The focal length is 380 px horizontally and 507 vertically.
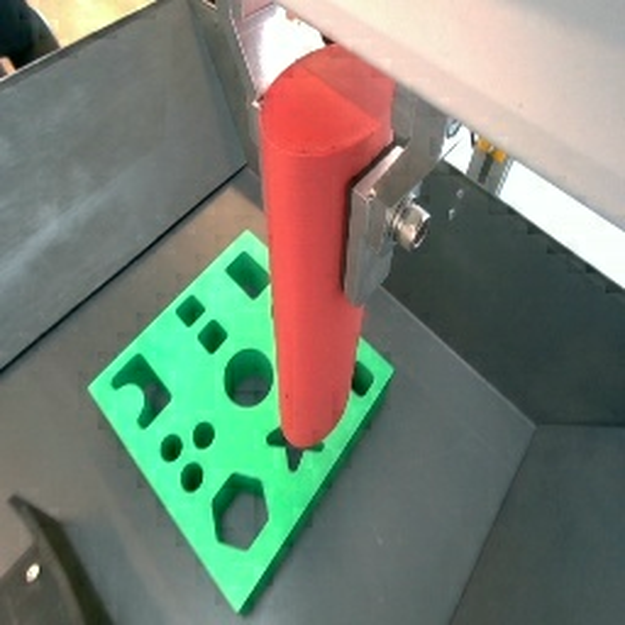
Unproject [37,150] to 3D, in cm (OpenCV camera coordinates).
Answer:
(-33.0, -15.0, 46.5)

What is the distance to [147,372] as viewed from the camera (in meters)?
0.43

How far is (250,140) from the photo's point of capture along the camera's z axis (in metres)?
0.59

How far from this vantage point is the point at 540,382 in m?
0.42

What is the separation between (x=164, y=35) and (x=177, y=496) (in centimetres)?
47.1

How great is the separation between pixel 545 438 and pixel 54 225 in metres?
0.61

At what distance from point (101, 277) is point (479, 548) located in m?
0.51

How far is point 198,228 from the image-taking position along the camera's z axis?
1.828 feet

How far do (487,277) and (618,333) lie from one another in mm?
122

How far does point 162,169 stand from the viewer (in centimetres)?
54.5

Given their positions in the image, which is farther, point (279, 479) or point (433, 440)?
point (433, 440)

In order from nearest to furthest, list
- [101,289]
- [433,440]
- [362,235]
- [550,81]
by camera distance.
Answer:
[550,81], [362,235], [433,440], [101,289]

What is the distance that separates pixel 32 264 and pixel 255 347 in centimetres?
29.4

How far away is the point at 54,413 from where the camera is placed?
432mm

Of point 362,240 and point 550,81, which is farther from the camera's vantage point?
point 362,240

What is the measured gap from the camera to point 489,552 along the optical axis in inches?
14.60

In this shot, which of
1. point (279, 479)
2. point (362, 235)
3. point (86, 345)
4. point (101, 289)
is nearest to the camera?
point (362, 235)

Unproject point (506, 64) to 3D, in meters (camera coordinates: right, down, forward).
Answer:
(0.035, -0.032, 0.065)

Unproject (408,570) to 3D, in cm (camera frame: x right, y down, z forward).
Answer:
(10.2, 19.0, 37.2)

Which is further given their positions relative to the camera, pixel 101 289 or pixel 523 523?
pixel 101 289

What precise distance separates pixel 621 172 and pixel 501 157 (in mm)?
408

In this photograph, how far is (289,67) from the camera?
13.0 centimetres

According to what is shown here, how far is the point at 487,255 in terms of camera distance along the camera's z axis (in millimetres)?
413
